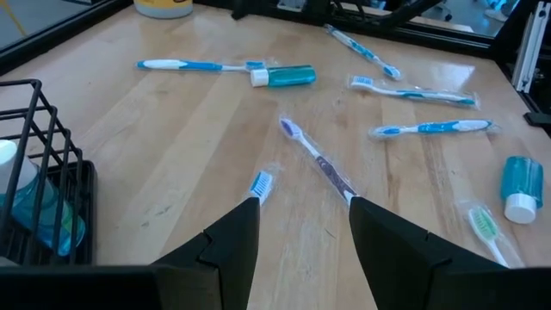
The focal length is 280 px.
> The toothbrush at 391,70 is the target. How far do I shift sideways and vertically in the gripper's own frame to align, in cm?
17.1cm to the right / 3.6cm up
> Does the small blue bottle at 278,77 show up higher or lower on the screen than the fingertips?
higher
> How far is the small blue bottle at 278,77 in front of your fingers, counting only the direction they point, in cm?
30.6cm
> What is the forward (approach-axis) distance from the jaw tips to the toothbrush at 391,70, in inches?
14.6in
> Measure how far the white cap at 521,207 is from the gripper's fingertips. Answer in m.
0.272m
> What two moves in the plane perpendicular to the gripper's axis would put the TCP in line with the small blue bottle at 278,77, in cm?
1.0cm to the left / 2.9cm up
